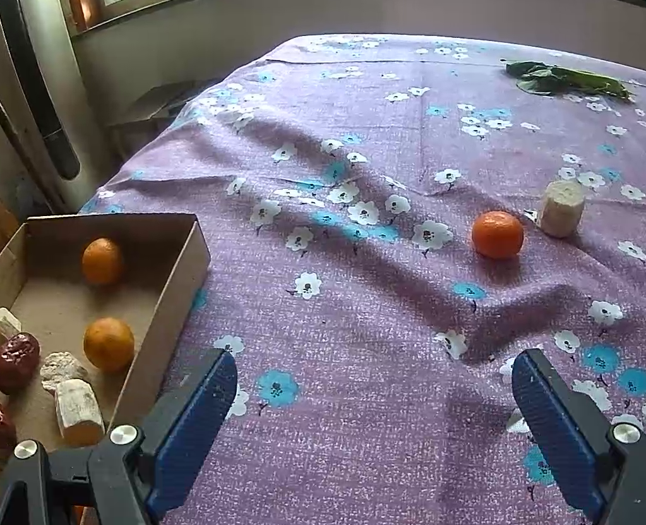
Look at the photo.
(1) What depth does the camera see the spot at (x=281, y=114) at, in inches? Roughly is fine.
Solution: Approximately 17in.
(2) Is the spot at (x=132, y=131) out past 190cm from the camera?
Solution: No.
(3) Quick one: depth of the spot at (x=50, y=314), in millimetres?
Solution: Approximately 254mm.
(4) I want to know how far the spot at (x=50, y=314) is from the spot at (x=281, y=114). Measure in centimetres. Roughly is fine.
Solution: Approximately 32cm.
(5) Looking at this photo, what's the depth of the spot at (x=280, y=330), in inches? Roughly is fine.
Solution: Approximately 9in.
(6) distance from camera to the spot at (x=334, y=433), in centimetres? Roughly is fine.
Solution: Approximately 18cm.
